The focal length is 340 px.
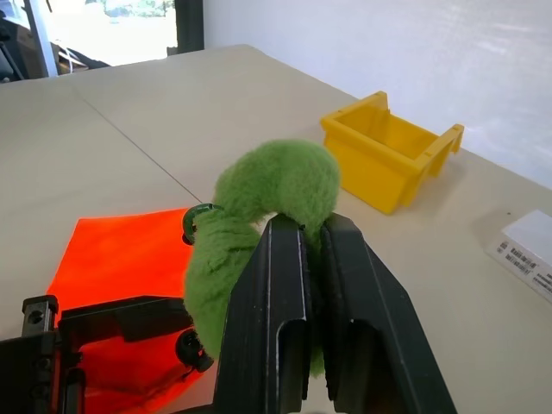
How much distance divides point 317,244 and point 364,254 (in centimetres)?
1.6

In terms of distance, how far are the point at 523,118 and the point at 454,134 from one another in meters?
0.374

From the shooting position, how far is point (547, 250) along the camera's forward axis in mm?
324

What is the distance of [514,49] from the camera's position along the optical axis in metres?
0.618

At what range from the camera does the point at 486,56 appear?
2.146ft

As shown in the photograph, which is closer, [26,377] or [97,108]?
[26,377]

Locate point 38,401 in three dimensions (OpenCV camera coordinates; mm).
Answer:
(-91, 76, 131)

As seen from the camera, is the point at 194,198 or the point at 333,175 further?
the point at 194,198

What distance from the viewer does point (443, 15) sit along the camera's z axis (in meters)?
0.683

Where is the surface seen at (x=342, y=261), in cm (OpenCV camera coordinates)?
(1.5, 1.2, 7.1)

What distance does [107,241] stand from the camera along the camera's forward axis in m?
0.290

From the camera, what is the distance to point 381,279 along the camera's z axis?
0.067 m

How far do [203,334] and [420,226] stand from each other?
1.135ft

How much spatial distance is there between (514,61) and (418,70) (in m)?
0.185

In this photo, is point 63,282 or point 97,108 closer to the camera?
point 63,282

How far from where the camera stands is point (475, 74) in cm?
68.0

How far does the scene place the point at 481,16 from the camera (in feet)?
2.088
